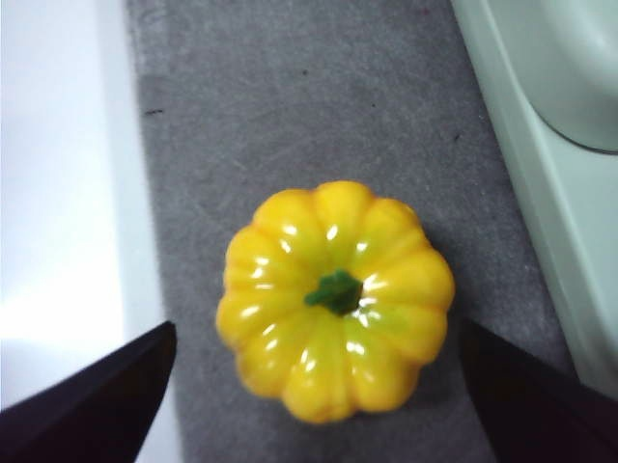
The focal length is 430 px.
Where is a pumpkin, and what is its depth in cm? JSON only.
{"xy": [337, 300], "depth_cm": 12.9}
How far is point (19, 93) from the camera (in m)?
0.218
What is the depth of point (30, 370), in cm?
18.4
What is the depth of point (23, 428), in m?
0.072
